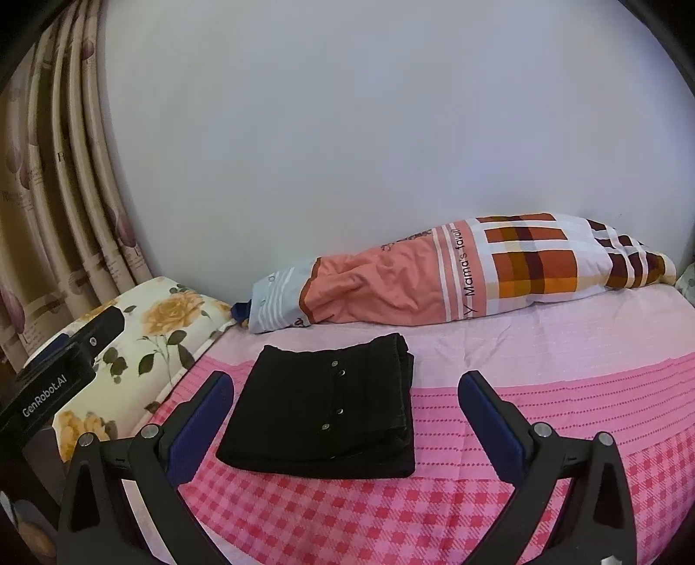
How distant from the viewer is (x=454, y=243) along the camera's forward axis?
462mm

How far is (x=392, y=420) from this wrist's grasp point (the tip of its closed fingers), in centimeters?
15.7

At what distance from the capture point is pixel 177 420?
0.071 metres

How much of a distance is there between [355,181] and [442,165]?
7.32 inches

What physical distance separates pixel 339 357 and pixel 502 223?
39.3 cm

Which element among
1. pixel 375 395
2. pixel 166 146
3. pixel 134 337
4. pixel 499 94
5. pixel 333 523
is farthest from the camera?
pixel 166 146

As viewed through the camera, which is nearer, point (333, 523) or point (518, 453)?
point (518, 453)

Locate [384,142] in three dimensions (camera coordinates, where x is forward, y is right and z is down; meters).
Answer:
(0.473, 0.073, -0.304)

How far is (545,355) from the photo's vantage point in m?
0.314

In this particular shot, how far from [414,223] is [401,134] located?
191 millimetres

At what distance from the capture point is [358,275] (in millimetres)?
503

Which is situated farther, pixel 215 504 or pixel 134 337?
pixel 134 337

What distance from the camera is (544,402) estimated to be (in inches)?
9.91

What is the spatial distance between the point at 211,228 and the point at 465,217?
651 millimetres

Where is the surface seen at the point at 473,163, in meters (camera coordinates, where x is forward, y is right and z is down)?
(0.450, 0.251, -0.264)

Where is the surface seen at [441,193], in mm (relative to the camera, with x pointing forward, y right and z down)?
(499, 192, -208)

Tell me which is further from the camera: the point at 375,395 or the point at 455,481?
the point at 375,395

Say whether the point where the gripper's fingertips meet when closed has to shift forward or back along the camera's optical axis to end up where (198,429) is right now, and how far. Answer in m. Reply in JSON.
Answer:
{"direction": "back", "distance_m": 0.054}

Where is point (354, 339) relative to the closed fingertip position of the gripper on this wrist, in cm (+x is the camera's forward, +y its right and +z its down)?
(35.0, 1.1, 4.3)

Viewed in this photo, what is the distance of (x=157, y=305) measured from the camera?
561 millimetres

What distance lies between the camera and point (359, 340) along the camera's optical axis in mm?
473

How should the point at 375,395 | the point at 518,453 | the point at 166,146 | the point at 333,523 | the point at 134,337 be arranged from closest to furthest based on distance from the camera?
the point at 518,453
the point at 333,523
the point at 375,395
the point at 134,337
the point at 166,146

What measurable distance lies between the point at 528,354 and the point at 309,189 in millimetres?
532

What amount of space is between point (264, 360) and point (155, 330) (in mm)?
306

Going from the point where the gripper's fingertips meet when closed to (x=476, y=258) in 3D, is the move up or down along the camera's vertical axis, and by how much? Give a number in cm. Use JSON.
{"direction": "up", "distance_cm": 10.0}

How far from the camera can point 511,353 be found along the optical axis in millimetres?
343

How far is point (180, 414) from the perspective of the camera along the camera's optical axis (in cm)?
7.3
